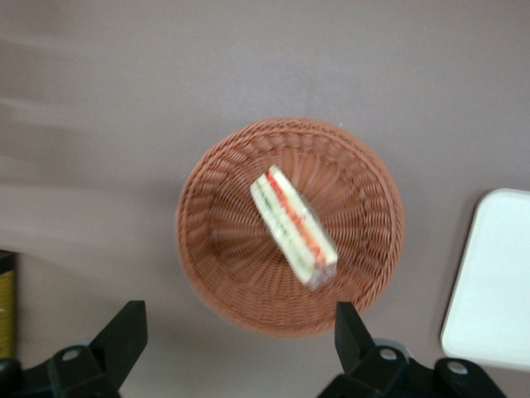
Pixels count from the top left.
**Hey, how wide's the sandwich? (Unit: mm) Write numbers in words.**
fifty-one millimetres

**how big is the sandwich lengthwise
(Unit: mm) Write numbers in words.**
one hundred fifty-three millimetres

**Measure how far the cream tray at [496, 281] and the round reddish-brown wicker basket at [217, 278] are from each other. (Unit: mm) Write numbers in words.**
four hundred eleven millimetres

